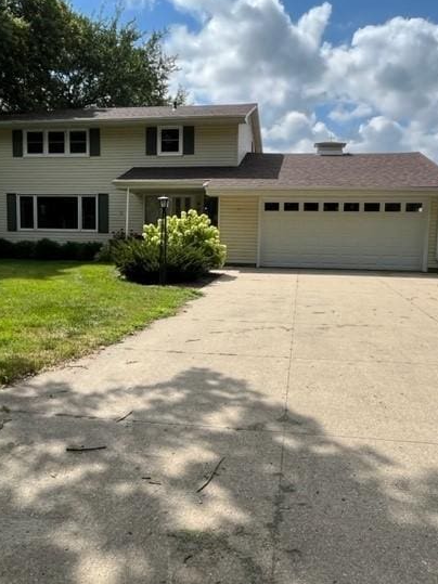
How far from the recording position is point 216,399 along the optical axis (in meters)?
4.35

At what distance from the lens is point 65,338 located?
6114 mm

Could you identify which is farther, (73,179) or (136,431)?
(73,179)

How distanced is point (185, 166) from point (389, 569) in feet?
58.3

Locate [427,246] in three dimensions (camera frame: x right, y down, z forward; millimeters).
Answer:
(6559, -1435, 16705)

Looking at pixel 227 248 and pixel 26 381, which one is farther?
pixel 227 248

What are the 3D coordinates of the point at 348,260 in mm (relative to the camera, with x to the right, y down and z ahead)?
(4179, -1017, 17071)

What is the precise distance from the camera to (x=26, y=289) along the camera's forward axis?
9.70 m

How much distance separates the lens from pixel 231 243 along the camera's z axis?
17.5 m

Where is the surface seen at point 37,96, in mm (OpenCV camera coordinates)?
(-9072, -9751, 25882)

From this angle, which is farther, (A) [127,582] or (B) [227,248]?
(B) [227,248]

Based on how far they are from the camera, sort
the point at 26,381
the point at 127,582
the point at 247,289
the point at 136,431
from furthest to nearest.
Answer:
the point at 247,289, the point at 26,381, the point at 136,431, the point at 127,582

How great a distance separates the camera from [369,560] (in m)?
2.28

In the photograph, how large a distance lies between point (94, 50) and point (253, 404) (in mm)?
28058

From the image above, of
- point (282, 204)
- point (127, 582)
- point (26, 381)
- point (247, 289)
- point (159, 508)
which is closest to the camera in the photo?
point (127, 582)

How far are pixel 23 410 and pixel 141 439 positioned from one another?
110 centimetres

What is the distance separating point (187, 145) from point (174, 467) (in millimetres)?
16991

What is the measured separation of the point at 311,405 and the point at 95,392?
1.79m

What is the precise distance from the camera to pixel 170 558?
2262mm

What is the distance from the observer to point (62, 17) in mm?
25529

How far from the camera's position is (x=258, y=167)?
1892 centimetres

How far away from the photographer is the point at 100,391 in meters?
4.45

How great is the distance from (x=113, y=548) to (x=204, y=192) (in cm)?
1661
